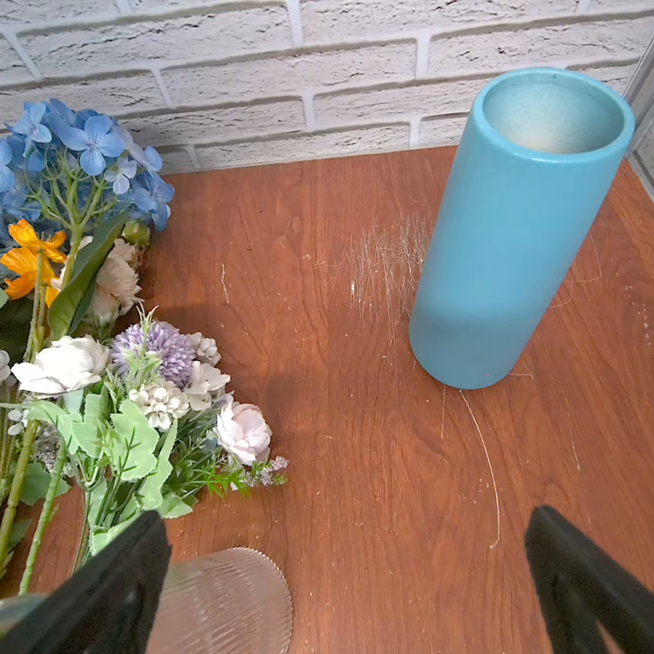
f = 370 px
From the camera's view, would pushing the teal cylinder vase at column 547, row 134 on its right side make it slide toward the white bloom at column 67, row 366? Yes
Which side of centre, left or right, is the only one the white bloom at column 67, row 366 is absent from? Right
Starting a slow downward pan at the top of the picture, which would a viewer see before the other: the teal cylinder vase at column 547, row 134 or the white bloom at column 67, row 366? The teal cylinder vase
